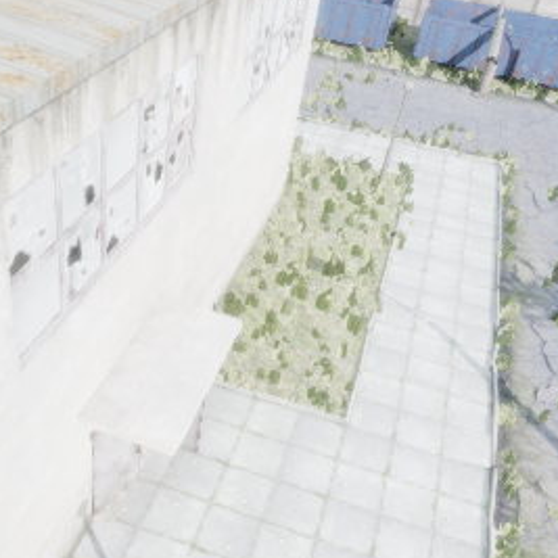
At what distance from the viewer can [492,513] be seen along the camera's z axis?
12.7 m

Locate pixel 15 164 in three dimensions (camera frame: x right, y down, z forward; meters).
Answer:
(-2.42, -1.02, 6.05)

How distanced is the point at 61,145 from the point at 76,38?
1.04 meters

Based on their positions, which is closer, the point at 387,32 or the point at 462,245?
the point at 462,245

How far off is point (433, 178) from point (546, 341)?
9.02 meters

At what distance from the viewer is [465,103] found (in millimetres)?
32403

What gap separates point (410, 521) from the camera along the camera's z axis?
1236 cm

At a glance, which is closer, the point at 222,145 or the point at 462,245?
the point at 222,145

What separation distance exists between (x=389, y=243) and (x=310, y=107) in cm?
1029

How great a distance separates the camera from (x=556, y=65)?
35023 millimetres

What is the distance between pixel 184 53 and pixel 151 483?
7.40 m

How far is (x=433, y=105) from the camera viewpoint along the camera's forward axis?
31.6m

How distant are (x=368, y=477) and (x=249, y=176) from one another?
7526 mm

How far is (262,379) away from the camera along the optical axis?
48.8 feet

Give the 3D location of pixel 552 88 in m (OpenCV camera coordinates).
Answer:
(13.17, -9.00, 35.69)

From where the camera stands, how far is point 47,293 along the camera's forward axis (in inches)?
629

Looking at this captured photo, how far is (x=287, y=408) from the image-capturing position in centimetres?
1426

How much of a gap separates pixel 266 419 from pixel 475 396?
5.06 m

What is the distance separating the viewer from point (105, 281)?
8.91 meters

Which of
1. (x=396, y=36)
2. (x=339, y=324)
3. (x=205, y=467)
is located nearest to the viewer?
(x=205, y=467)

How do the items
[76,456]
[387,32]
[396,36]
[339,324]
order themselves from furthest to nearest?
[396,36]
[387,32]
[339,324]
[76,456]

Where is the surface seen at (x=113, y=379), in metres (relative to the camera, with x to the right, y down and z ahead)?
(-2.53, 1.56, 9.85)

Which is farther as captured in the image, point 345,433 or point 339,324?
point 339,324
